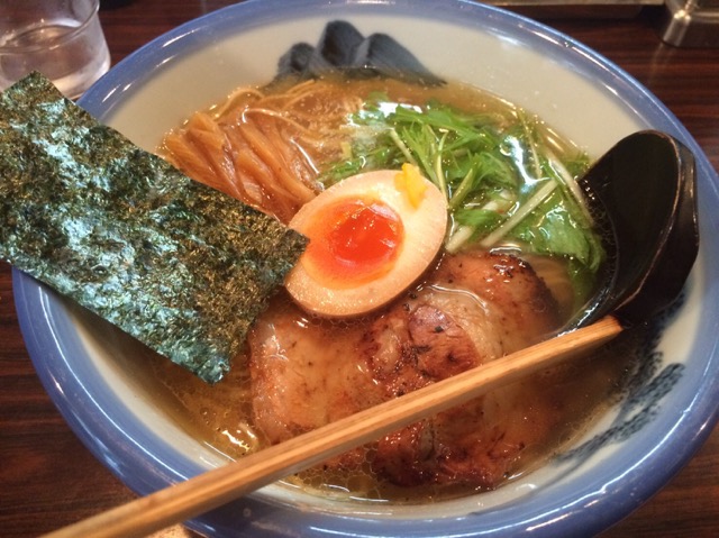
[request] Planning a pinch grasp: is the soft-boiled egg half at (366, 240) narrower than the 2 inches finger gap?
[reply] Yep.
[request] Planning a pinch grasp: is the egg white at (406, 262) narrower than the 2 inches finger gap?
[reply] Yep.
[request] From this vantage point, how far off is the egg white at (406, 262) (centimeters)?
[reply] 28.2 centimeters.
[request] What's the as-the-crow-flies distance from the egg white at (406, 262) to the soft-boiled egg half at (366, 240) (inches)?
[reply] 0.5 inches.
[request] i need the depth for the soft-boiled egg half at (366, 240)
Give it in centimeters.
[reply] 28.6 centimeters.
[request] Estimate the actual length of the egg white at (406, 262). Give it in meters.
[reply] 0.054 meters.
